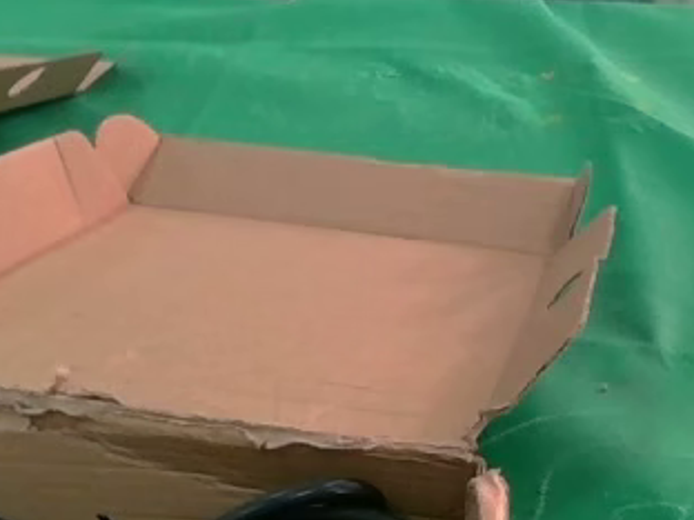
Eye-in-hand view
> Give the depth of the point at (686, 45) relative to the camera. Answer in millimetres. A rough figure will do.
Approximately 596mm
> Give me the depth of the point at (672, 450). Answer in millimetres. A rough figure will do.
Approximately 305mm
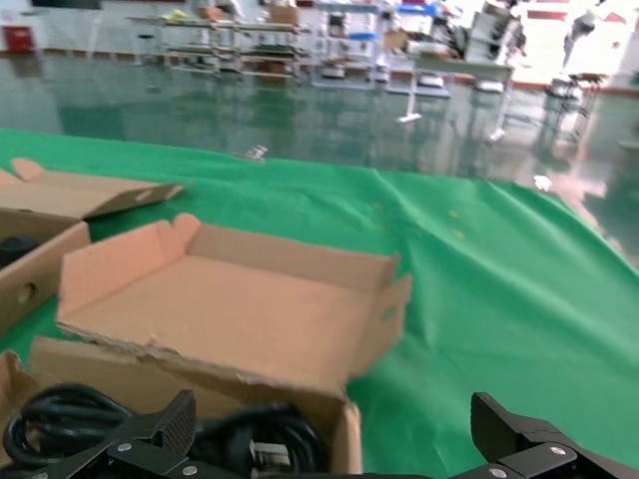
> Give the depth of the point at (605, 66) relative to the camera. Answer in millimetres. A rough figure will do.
Approximately 3848mm
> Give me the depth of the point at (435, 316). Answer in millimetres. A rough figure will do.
Approximately 374mm
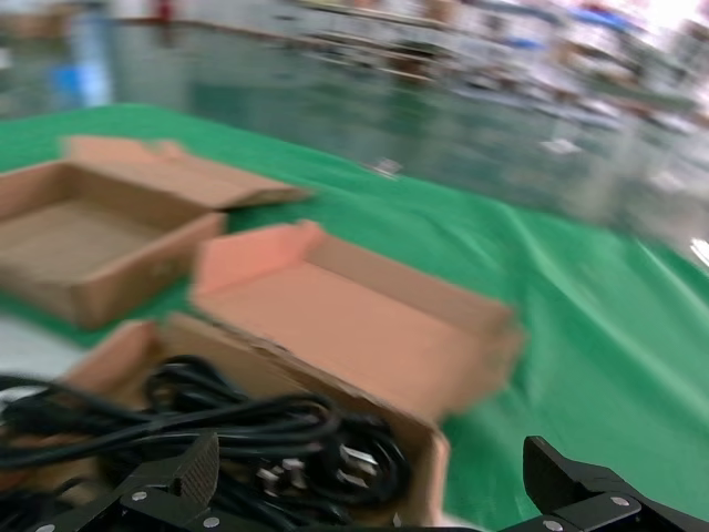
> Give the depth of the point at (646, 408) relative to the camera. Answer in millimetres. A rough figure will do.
Approximately 373mm
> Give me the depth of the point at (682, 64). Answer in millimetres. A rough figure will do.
Approximately 2785mm
